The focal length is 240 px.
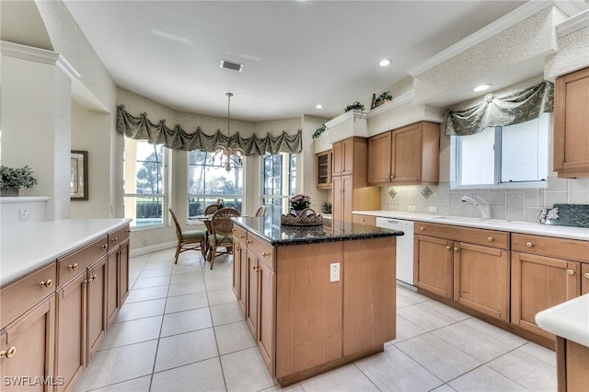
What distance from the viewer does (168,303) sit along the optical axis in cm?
269

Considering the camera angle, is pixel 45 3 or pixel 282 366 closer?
pixel 282 366

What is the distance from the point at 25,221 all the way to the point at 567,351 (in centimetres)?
318

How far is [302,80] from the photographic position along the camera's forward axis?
154 inches

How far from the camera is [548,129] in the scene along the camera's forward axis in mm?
2422

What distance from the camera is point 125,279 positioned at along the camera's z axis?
243 cm

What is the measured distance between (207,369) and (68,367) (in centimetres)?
77

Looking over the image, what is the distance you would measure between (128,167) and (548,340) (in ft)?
19.9

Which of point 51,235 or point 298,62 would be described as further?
point 298,62

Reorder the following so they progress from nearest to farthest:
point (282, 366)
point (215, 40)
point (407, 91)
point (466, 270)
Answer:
1. point (282, 366)
2. point (466, 270)
3. point (215, 40)
4. point (407, 91)

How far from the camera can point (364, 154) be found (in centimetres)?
428

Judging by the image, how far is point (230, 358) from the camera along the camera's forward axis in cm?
180

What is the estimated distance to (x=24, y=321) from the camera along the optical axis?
964 mm

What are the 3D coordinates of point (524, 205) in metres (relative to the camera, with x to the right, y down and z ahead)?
(2.39, 0.10, 2.54)

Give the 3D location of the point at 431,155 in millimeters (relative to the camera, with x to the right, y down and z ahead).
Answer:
(1869, -560, 3340)

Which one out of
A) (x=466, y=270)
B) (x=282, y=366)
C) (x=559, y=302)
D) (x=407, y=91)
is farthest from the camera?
(x=407, y=91)

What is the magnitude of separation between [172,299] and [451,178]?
12.4 ft

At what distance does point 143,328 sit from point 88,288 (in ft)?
2.91

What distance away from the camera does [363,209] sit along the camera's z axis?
13.9 ft

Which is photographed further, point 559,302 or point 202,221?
point 202,221

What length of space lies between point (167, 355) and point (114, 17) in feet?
10.8

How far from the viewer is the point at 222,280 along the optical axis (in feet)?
11.2

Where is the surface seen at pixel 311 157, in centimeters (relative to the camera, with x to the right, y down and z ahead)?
(39, -87, 559)
